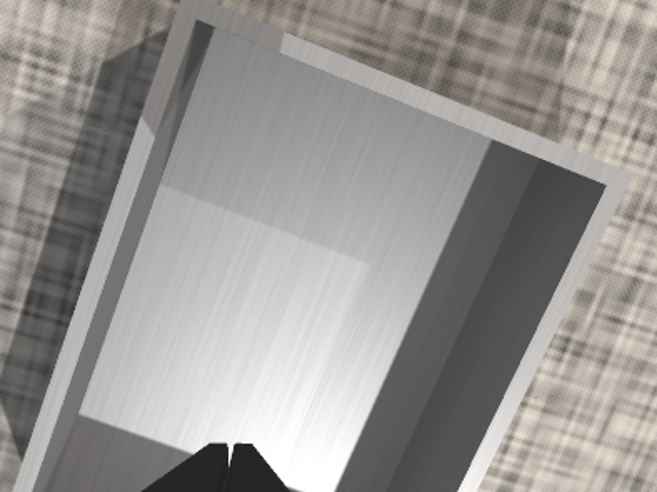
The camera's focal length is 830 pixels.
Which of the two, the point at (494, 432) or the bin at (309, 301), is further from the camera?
The bin at (309, 301) is the more distant one.

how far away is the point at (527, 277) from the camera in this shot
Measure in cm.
Somewhere near 20.3 cm.

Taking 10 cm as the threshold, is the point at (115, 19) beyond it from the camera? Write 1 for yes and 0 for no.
1

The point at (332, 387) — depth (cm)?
Roughly 23.8 cm from the viewpoint.

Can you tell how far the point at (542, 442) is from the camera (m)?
That's 0.248 m.

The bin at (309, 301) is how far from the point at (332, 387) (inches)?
It comes to 1.1 in.

